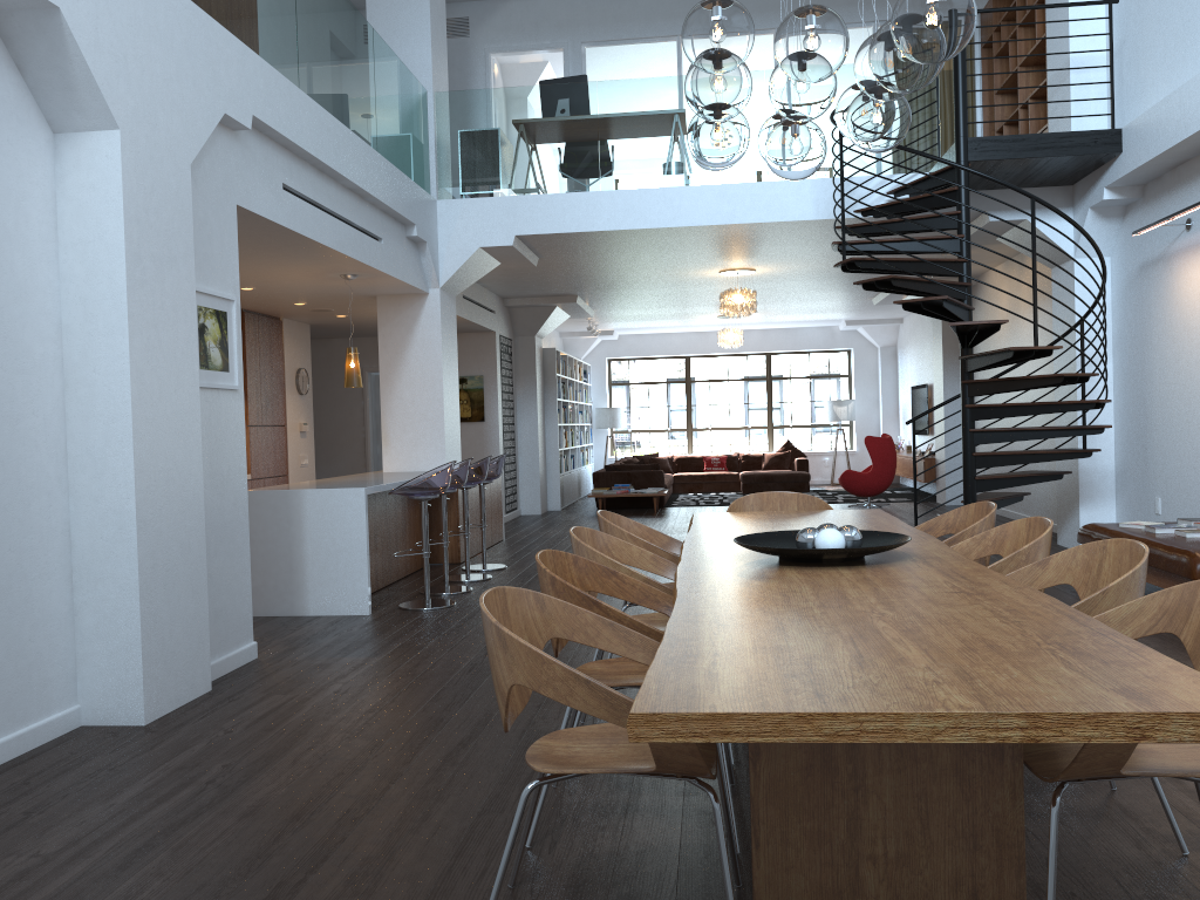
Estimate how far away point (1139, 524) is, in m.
6.803
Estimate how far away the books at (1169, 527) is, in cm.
649.6
